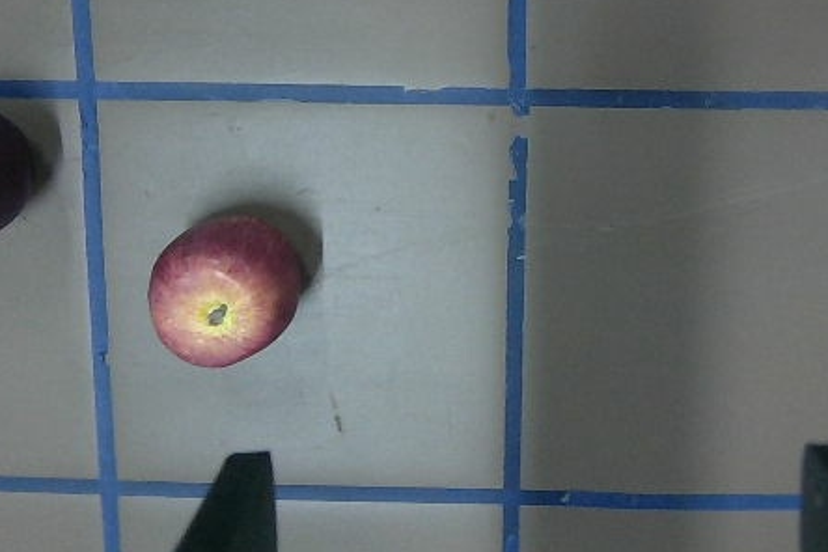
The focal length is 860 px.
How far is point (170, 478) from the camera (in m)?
0.515
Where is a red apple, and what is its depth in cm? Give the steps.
Pixel: (226, 282)
Endpoints: (153, 325), (297, 253)
Size in pixels = √((297 − 153)² + (325 − 253)²) = 161 px
Real size ≈ 8.0 cm
Depth = focal length × real size / size in pixels = 860 × 8.0 / 161 = 42.7 cm
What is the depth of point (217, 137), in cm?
48.2
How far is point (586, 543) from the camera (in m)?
0.516
